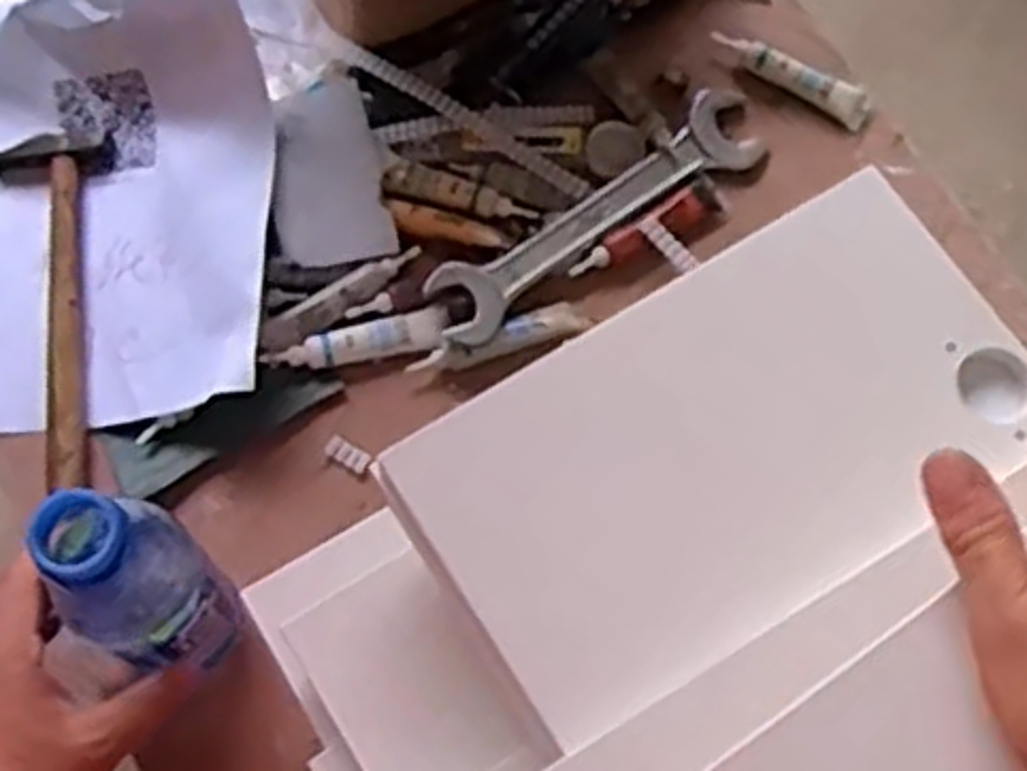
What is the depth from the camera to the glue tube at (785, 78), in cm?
82.9
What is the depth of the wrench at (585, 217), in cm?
78.3
